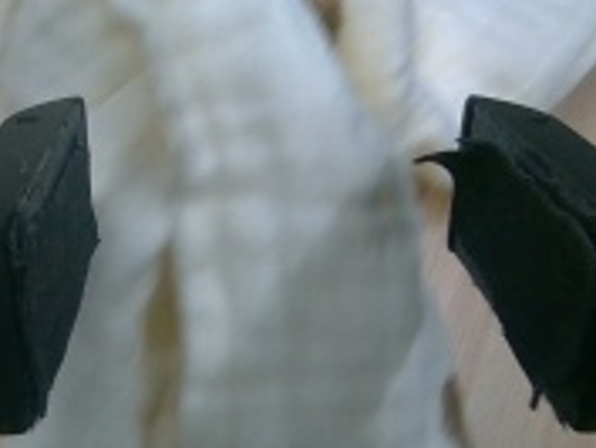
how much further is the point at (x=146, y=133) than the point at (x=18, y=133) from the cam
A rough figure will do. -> roughly 40 millimetres
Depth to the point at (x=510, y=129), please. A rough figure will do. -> roughly 95 millimetres
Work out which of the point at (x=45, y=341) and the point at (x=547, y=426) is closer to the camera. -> the point at (x=45, y=341)
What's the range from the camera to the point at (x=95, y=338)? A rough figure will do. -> roughly 118 millimetres
